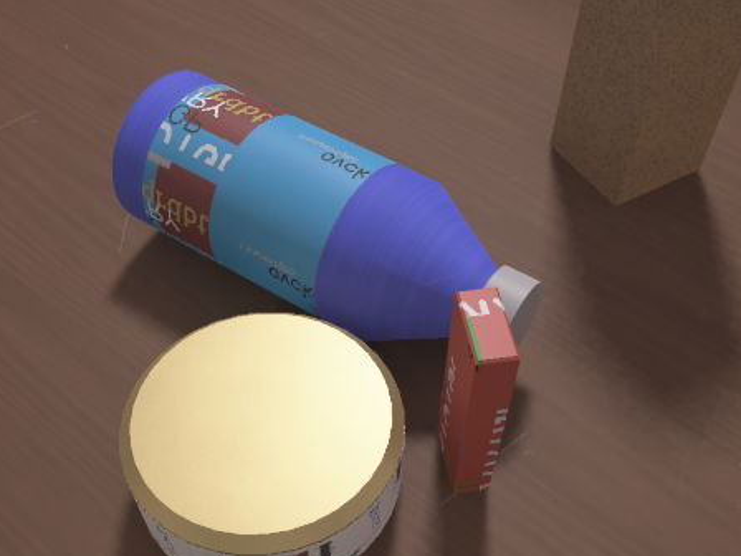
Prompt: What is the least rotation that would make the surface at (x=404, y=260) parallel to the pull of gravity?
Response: 45°

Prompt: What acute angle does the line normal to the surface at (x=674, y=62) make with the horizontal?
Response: 0°

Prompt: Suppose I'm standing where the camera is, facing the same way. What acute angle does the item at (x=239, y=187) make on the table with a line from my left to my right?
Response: 34°

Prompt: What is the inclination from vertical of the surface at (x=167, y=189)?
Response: 25°

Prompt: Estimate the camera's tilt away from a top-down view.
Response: 42°

